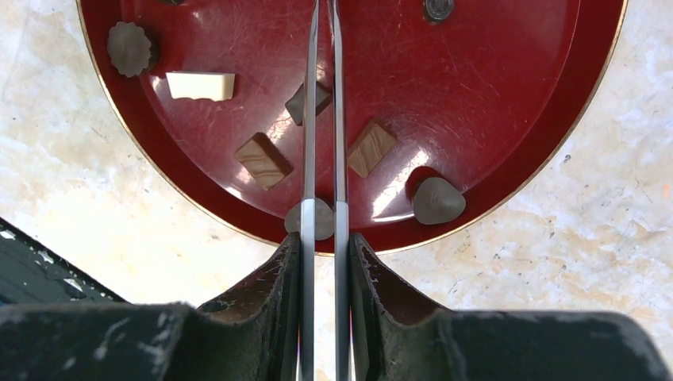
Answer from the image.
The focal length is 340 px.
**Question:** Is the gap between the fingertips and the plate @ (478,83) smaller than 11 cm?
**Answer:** No.

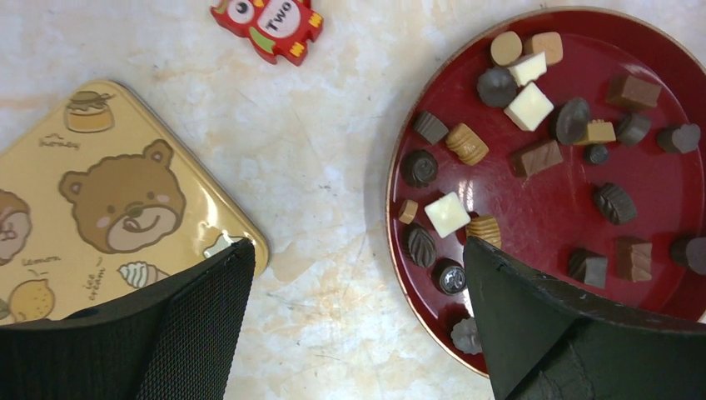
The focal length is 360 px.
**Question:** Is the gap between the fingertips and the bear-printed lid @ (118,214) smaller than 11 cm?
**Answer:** No.

